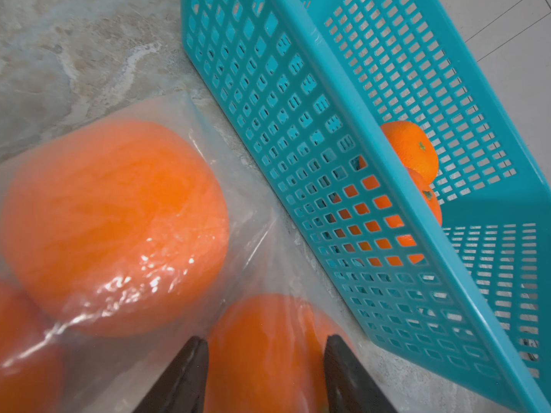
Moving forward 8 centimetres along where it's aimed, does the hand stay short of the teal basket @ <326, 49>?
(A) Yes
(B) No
(B)
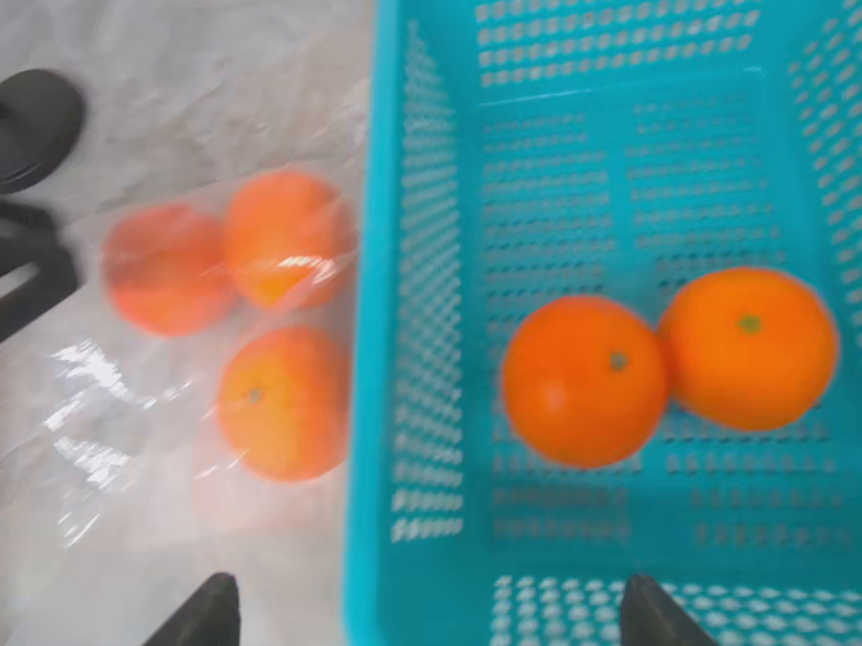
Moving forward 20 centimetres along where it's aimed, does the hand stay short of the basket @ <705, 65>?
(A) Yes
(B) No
(A)
